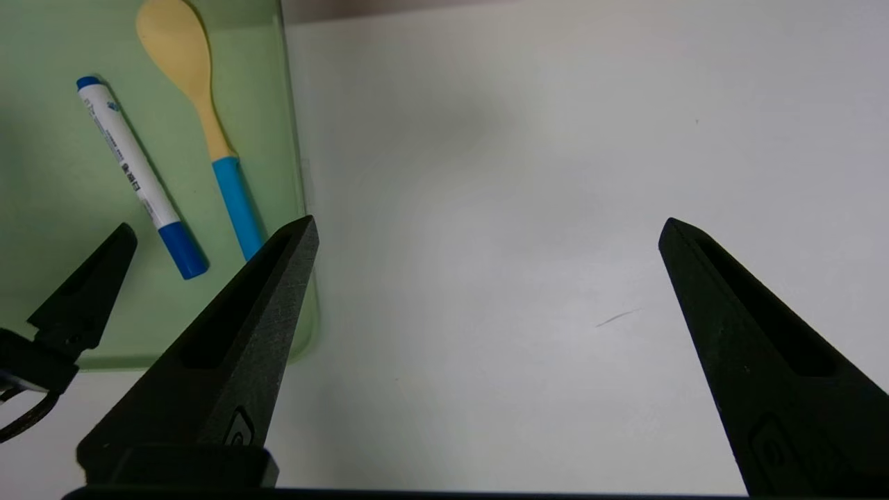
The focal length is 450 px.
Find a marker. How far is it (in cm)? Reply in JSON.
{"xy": [132, 174], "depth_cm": 29.3}
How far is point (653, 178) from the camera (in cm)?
28.2
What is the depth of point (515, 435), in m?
0.318
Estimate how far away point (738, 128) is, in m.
0.273
